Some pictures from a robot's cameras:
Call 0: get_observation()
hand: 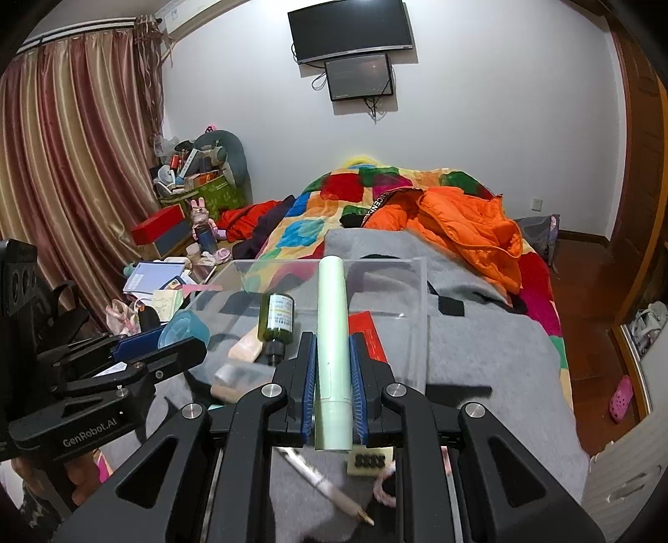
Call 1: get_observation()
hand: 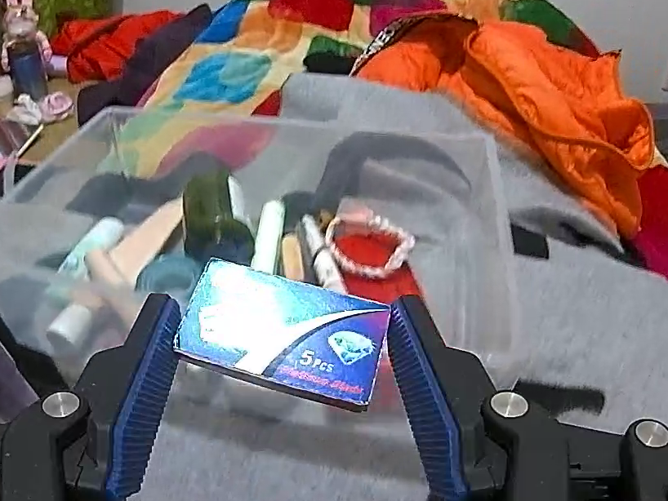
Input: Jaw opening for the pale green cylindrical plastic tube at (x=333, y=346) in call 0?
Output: Approx. 1.4 cm
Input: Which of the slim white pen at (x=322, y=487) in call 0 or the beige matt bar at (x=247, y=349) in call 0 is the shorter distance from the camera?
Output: The slim white pen
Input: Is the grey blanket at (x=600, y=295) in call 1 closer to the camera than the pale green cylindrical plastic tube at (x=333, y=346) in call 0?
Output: Nope
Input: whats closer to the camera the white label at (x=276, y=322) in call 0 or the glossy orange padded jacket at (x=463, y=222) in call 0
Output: The white label
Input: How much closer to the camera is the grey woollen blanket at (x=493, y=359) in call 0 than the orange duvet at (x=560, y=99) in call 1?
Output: 25.4 cm
